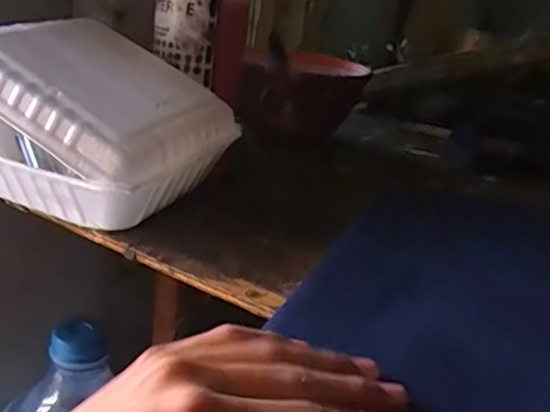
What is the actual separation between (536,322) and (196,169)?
24.7 centimetres

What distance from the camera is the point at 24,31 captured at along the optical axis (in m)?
0.436

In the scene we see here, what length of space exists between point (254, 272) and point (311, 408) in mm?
177

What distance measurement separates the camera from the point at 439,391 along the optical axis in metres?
0.298

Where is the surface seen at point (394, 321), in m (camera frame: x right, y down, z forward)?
(0.065, 0.064, 0.356)

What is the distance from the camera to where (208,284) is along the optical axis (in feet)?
1.259

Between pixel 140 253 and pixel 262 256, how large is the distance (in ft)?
0.281

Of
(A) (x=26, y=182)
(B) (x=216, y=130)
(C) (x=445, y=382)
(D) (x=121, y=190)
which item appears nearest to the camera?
(C) (x=445, y=382)

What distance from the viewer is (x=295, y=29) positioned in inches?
44.74

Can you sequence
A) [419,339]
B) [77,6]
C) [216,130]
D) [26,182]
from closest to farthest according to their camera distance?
[419,339], [26,182], [216,130], [77,6]

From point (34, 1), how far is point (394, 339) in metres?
0.513

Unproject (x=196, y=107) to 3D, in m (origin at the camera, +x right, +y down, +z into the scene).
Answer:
(-0.059, -0.073, 0.469)

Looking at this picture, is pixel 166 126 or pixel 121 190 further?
pixel 166 126

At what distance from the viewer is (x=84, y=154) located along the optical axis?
1.263ft

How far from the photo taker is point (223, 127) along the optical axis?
19.51 inches

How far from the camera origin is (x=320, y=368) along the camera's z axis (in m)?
0.270

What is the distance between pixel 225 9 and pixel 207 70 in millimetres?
50

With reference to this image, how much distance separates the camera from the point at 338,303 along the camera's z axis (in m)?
0.364

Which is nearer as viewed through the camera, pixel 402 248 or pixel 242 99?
pixel 402 248

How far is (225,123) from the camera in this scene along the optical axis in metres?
0.500

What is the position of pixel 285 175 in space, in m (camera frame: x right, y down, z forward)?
(0.009, -0.029, 0.612)

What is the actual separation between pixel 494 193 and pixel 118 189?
38.7 centimetres

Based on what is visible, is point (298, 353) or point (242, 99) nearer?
point (298, 353)
